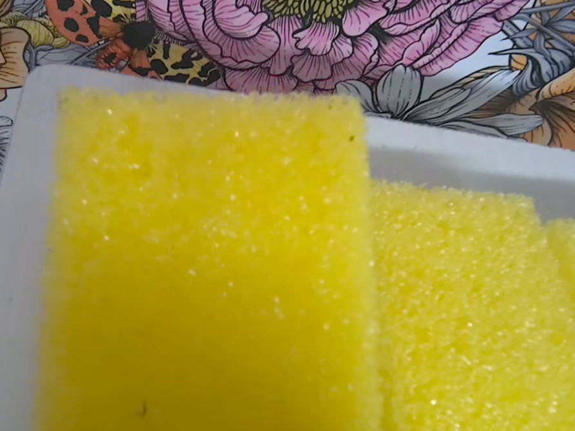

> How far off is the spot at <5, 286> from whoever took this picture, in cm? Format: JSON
{"value_cm": 11.0}
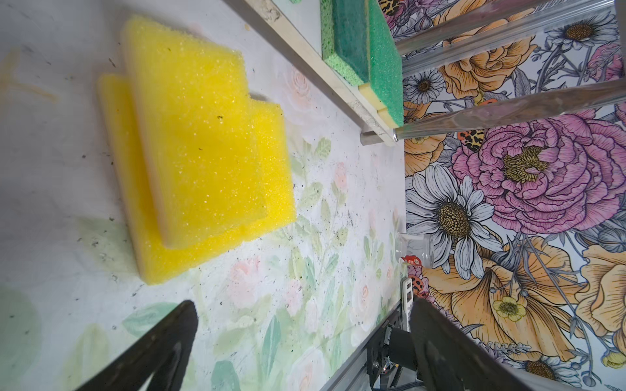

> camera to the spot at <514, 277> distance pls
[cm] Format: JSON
{"value_cm": 61.1}
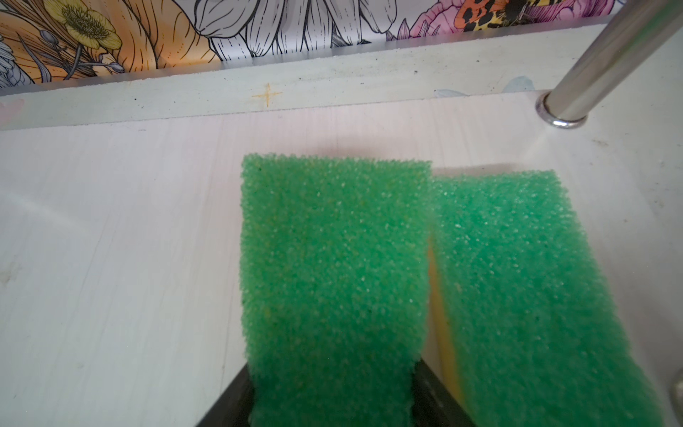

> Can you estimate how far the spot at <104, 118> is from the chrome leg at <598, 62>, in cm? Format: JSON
{"value_cm": 44.3}
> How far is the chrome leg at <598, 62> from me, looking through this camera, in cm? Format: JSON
{"value_cm": 13.0}
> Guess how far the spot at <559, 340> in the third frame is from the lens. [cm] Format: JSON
{"value_cm": 9.4}
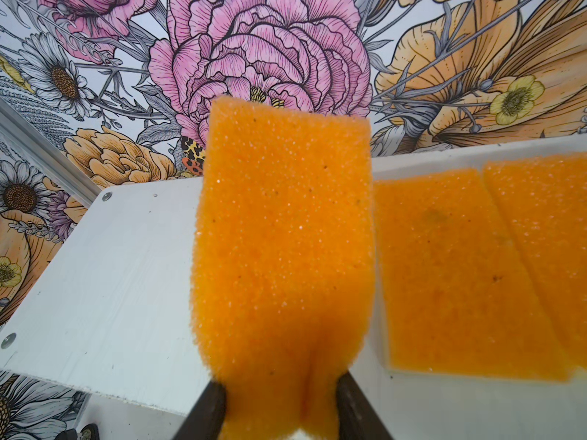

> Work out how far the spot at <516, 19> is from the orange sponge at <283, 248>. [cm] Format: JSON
{"value_cm": 41.6}
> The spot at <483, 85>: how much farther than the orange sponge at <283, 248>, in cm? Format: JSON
{"value_cm": 28.2}
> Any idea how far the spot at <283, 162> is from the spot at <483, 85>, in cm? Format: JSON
{"value_cm": 41.0}
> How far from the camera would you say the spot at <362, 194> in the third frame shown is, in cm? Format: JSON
{"value_cm": 8.3}
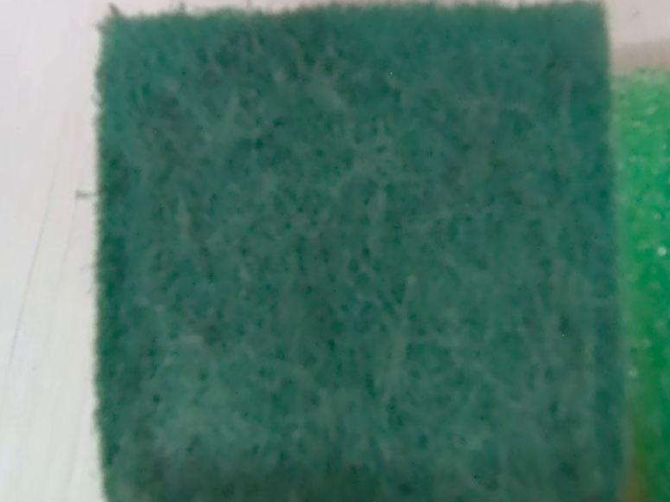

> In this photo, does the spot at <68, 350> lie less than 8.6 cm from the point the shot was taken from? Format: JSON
{"value": false}
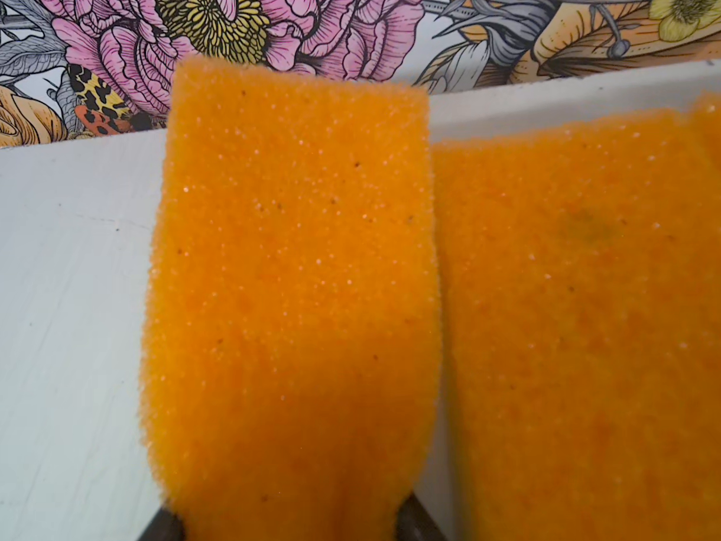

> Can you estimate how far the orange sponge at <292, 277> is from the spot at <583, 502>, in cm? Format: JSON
{"value_cm": 6.8}
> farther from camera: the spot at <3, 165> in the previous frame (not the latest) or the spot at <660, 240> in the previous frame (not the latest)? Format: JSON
{"value": "spot at <3, 165> in the previous frame (not the latest)"}
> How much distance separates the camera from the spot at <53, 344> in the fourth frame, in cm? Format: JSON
{"value_cm": 18.9}
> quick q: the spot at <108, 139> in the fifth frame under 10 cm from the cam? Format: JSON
{"value": true}
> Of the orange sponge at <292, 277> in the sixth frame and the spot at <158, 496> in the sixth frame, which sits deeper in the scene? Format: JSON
{"value": "spot at <158, 496> in the sixth frame"}
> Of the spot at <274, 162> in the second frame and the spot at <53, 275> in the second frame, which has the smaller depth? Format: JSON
{"value": "spot at <53, 275> in the second frame"}
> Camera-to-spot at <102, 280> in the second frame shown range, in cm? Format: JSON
{"value_cm": 12.7}
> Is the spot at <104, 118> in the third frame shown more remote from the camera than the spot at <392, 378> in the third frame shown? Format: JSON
{"value": true}
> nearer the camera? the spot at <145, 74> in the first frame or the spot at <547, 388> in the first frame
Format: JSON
{"value": "spot at <547, 388> in the first frame"}
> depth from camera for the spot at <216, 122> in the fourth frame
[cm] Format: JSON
{"value_cm": 9.7}
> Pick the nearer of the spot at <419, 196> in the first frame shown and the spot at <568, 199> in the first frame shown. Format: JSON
{"value": "spot at <419, 196> in the first frame shown"}
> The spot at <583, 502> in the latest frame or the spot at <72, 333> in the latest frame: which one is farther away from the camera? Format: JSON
{"value": "spot at <72, 333> in the latest frame"}
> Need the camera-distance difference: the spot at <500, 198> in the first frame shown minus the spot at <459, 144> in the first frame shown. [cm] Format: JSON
{"value_cm": -4.3}
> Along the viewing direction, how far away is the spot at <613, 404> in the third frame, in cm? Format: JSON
{"value_cm": 8.6}
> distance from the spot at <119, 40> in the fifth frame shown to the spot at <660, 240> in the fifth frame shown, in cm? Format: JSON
{"value_cm": 8.5}
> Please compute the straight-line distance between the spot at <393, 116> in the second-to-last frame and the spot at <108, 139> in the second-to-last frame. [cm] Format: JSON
{"value_cm": 3.7}
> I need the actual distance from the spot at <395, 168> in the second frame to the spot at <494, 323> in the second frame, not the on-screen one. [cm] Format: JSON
{"value_cm": 50.2}
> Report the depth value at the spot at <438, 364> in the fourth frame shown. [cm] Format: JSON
{"value_cm": 11.2}
